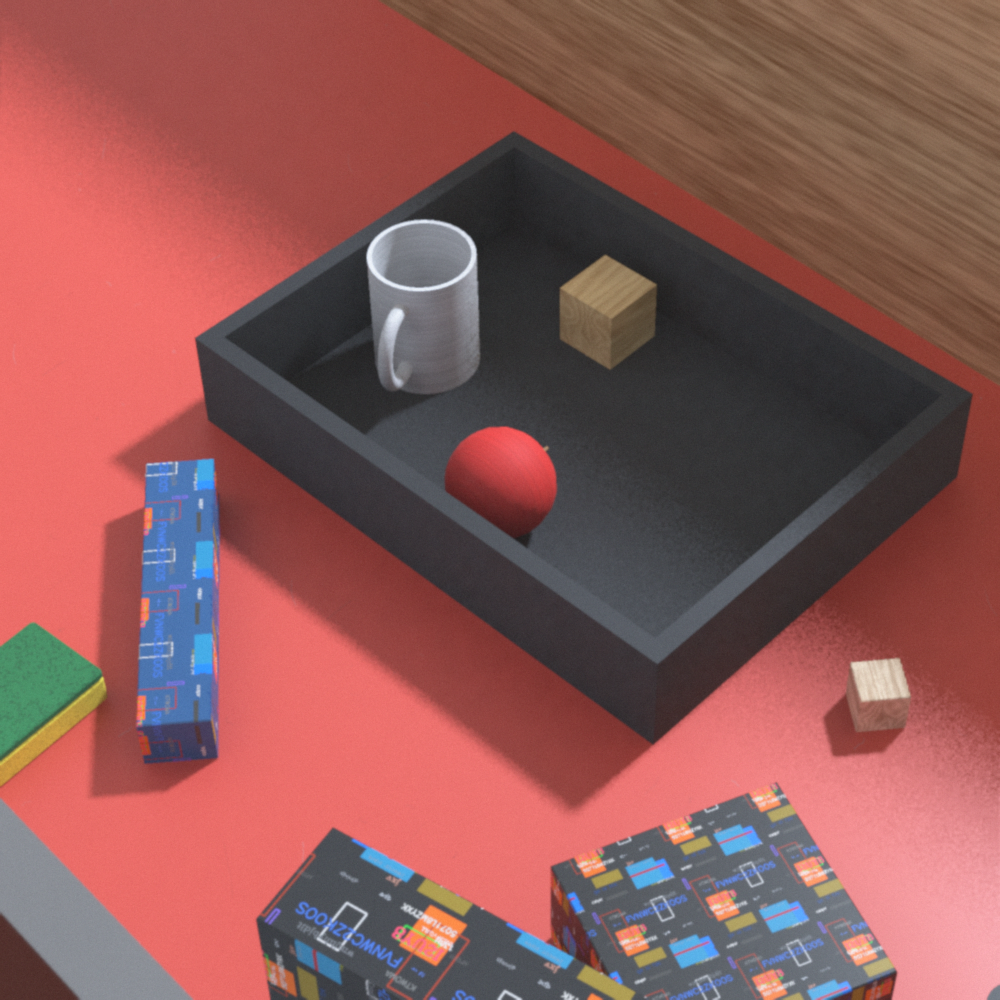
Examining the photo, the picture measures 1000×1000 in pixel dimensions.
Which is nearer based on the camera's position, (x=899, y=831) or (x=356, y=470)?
(x=899, y=831)

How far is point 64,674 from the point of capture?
1.309 meters

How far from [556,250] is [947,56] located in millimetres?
323

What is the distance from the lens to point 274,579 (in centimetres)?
139.3

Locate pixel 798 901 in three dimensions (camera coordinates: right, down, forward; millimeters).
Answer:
(154, 207, 1141)

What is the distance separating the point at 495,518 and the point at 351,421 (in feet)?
0.546

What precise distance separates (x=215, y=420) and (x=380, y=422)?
0.111m

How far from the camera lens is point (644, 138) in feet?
6.408

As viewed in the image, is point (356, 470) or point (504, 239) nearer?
point (356, 470)

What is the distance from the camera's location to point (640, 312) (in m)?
1.507

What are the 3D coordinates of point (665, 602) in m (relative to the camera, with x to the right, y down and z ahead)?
(0.103, 0.064, 1.370)

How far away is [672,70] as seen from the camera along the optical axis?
6.149 feet

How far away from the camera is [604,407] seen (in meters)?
1.490

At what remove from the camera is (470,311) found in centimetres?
147.3

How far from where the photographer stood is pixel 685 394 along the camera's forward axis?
4.913ft

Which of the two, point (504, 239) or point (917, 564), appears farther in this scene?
point (504, 239)

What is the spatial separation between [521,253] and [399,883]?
71.8cm
